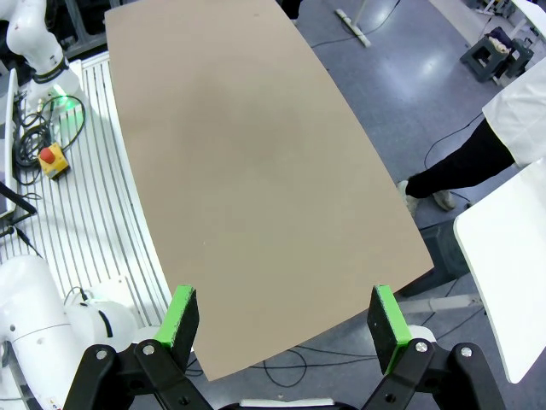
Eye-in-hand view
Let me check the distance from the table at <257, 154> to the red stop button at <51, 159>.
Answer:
23.1 inches
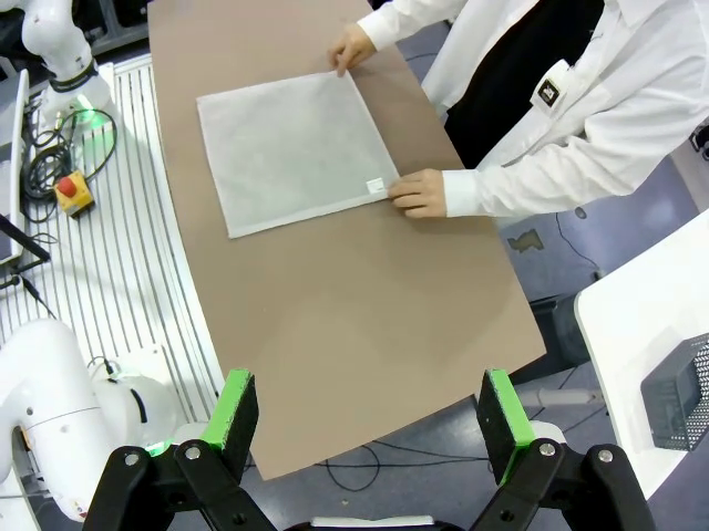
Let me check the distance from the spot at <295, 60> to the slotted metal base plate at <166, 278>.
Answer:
22.5 inches
